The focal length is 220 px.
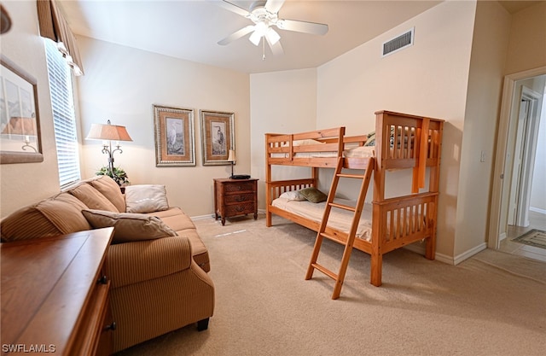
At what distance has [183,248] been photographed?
1.33 meters

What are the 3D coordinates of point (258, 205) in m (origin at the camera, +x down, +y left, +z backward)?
(0.54, 0.30, -4.45)

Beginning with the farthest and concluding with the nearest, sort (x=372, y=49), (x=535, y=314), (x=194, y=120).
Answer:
(x=194, y=120), (x=372, y=49), (x=535, y=314)

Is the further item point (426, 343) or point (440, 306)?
point (440, 306)

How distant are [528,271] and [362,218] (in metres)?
1.72

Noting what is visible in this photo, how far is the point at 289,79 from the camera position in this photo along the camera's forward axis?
4277 millimetres

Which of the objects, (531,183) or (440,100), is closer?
(440,100)

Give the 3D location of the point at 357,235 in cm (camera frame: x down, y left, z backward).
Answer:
(56, -83, -220)

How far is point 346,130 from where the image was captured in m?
3.61

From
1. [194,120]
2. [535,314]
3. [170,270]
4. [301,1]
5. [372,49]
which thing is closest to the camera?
[170,270]

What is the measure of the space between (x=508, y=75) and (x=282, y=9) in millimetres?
2707

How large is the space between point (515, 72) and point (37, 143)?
15.0 ft

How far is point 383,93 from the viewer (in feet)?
9.96

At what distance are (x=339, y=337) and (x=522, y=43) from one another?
3.63 metres

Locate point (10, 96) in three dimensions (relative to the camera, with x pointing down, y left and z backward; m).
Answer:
(-0.44, 1.39, -1.19)

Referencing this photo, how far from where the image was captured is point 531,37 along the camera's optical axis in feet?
7.98

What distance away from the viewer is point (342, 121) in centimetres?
370

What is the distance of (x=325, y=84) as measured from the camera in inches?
159

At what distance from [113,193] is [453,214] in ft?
11.8

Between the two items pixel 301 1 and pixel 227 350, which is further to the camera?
pixel 301 1

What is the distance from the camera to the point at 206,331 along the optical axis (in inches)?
59.3

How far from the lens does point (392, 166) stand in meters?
2.05

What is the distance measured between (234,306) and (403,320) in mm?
1252
